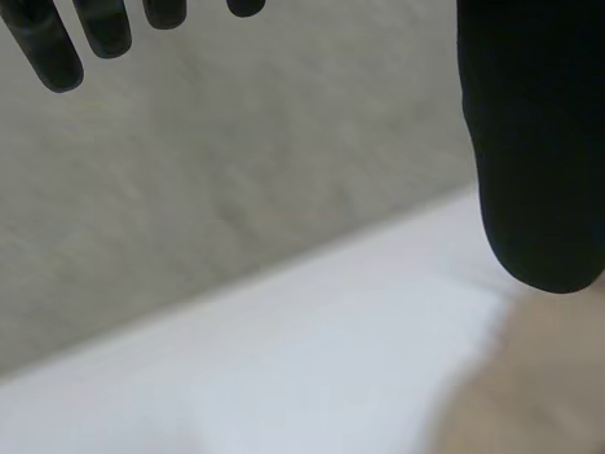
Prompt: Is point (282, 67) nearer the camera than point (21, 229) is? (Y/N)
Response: N.

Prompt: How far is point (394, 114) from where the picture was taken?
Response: 85.4 cm.

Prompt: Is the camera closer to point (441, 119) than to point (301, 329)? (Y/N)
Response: N.

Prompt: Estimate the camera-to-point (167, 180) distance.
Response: 69.3 cm.

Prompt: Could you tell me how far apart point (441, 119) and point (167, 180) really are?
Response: 49.6 cm.

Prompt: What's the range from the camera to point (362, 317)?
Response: 66.0 cm.

